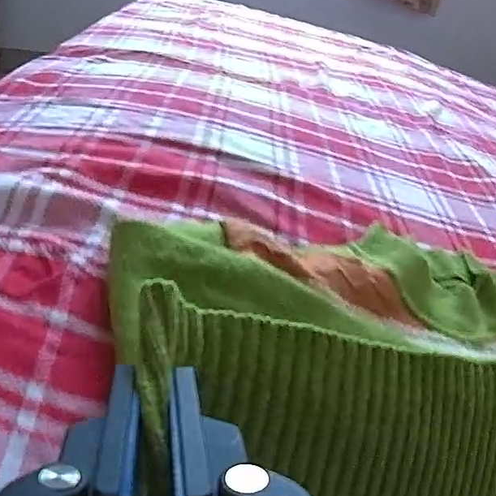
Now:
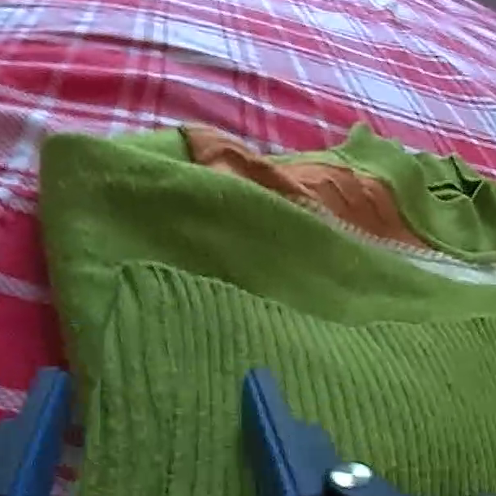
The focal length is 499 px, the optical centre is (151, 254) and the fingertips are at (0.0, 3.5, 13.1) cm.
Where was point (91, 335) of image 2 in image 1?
[139, 361]
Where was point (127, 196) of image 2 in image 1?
[172, 268]
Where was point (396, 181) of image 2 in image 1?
[400, 272]
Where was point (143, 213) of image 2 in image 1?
[183, 281]
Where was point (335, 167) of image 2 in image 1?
[345, 258]
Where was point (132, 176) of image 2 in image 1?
[177, 254]
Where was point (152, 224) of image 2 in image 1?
[189, 289]
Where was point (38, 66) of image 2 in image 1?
[113, 163]
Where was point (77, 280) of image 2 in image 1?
[131, 326]
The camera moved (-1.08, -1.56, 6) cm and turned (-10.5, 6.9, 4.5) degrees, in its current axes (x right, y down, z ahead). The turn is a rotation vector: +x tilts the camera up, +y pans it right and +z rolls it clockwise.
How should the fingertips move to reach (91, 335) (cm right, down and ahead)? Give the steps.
Same point in image 1: (139, 361)
Lens distortion: small
Corrected for the turn = (139, 361) rotated by (10.5, -6.9, -4.5) degrees = (84, 271)
Disparity in y = 271 - 335 = -64 px
Pixels from centre = 271 - 254 = 17 px
Depth = (focal length * move down - pixels from centre * move ahead) / disparity = (499 * (-1.56) - 17 * 6) / (-64) = (-778.44 - 102) / (-64) = -880.44 / (-64) = 13.8 cm
Right of the camera = (x - centre x) * depth / focal length = (91 - 151) * 13.8 / 499 = -1.7 cm
Down from the camera = (y - centre y) * depth / focal length = (335 - 254) * 13.8 / 499 = 2.2 cm
Offset = (right, down, depth) - fingertips = (-1.7, 2.2, 13.8) - (0.0, 3.5, 13.1) = (-1.7, -1.3, 0.7) cm
Between the fingers? maybe
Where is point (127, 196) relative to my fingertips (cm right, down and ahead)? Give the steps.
Same point in image 1: (172, 268)
Lens distortion: small
Corrected for the turn = (172, 268) rotated by (10.5, -6.9, -4.5) degrees = (109, 177)
Disparity in y = 177 - 196 = -19 px
Pixels from centre = 177 - 254 = -77 px
Depth = (focal length * move down - pixels from centre * move ahead) / disparity = (499 * (-1.56) - (-77) * 6) / (-19) = (-778.44 - (-462)) / (-19) = -316.44 / (-19) = 16.7 cm
Right of the camera = (x - centre x) * depth / focal length = (127 - 151) * 16.7 / 499 = -0.8 cm
Down from the camera = (y - centre y) * depth / focal length = (196 - 254) * 16.7 / 499 = -1.9 cm
Offset = (right, down, depth) - fingertips = (-0.8, -1.9, 16.7) - (0.0, 3.5, 13.1) = (-0.8, -5.4, 3.6) cm
Between the fingers? no
